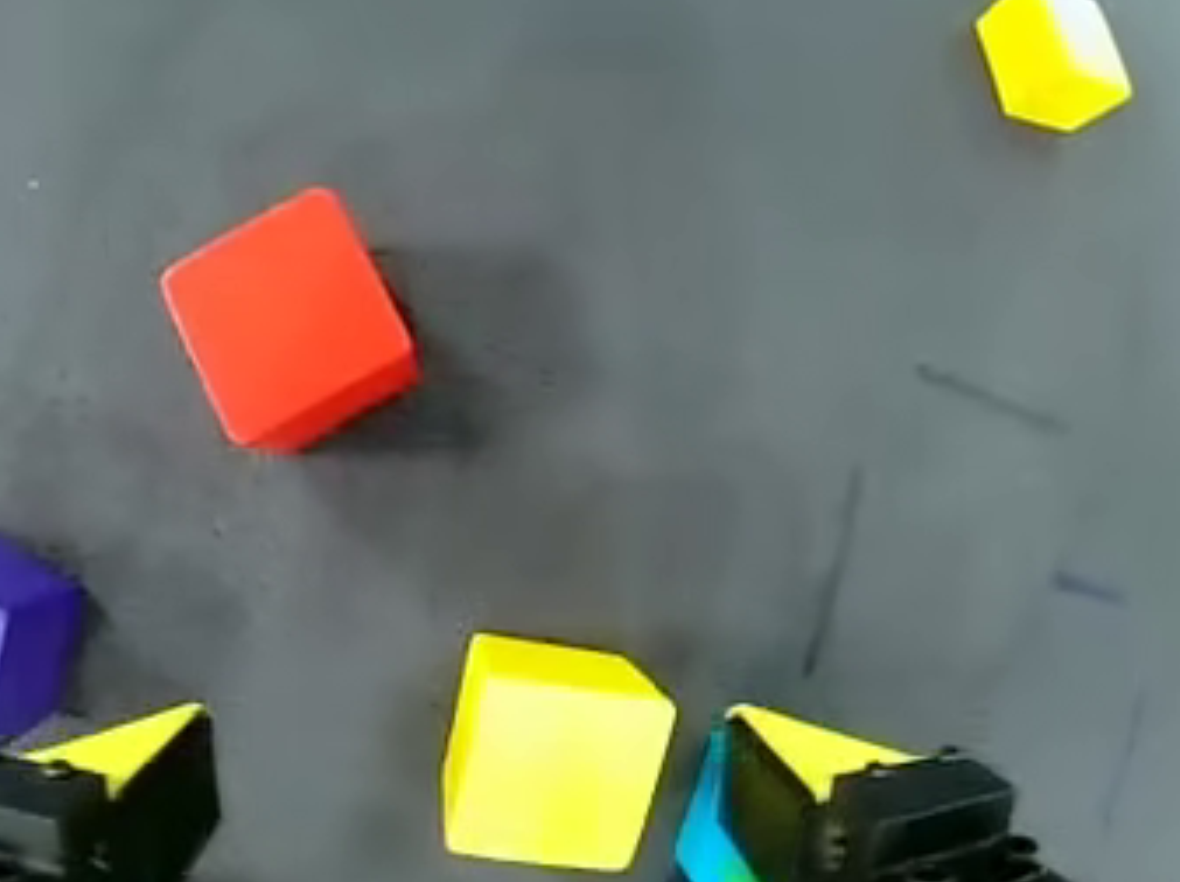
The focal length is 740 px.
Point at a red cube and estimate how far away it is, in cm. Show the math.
Position in the image: (299, 341)
Endpoints: (202, 372), (379, 280)
Apparent span = √((379 − 202)² + (372 − 280)²) = 199 px
Physical span ≈ 2.9 cm
Depth = focal length × physical span ÷ apparent span = 740 × 2.9 ÷ 199 = 10.8 cm
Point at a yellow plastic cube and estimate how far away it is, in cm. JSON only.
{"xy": [1045, 36], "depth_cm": 12.2}
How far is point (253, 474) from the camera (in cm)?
13.0
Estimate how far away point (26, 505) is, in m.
0.126
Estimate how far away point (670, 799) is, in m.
0.134
